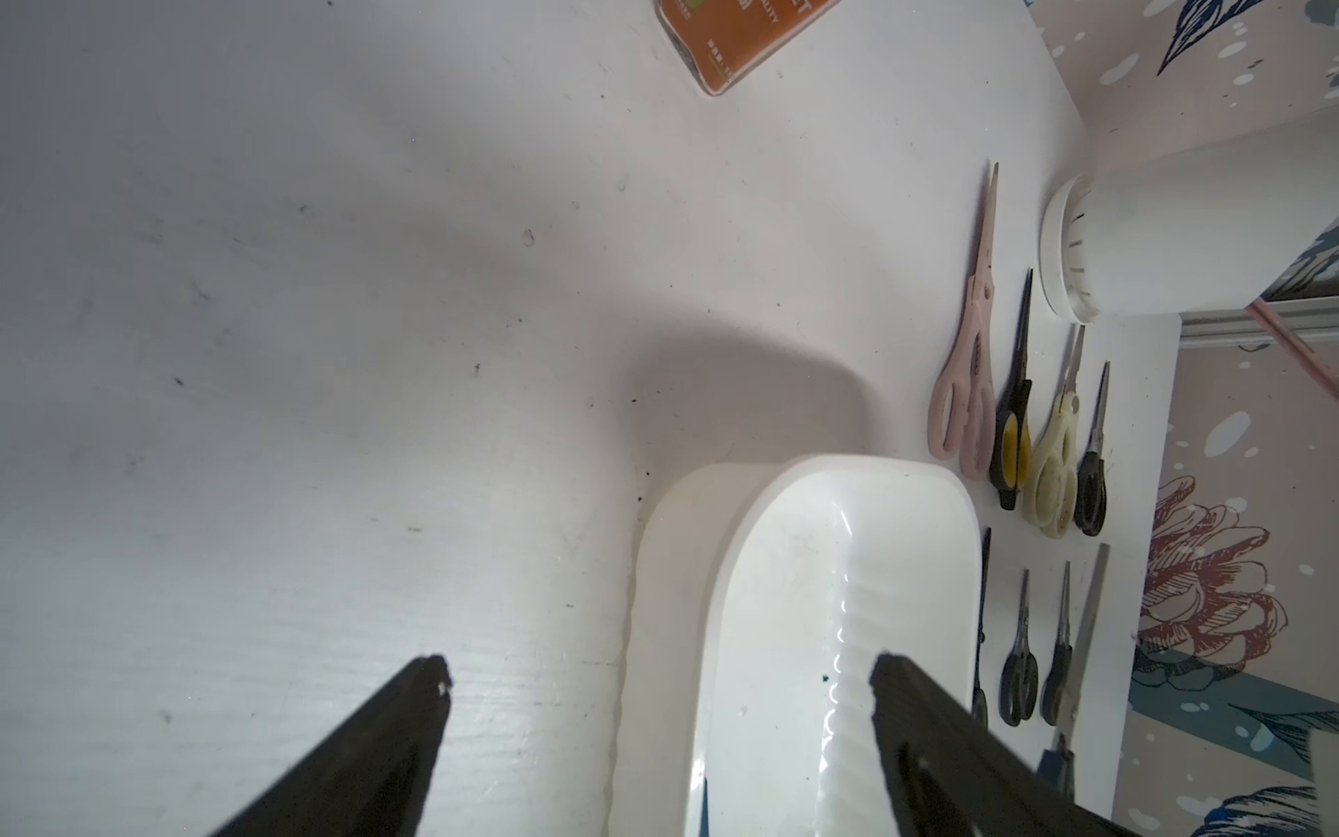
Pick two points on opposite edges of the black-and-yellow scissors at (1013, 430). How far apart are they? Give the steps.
Actual size ≈ 16.2 cm
Edge pixels: (1004, 508), (1031, 296)
Size in the image = √((1031 − 1004)² + (508 − 296)²) = 214 px
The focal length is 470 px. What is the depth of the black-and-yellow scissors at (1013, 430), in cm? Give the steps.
Depth = focal length × actual size ÷ size in the image = 470 × 16.2 ÷ 214 = 35.6 cm
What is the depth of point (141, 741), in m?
0.120
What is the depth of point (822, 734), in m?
0.258
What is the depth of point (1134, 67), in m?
0.432
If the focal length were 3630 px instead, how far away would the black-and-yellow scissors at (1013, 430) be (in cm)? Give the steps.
Depth = focal length × actual size ÷ size in the image = 3630 × 16.2 ÷ 214 = 274.8 cm
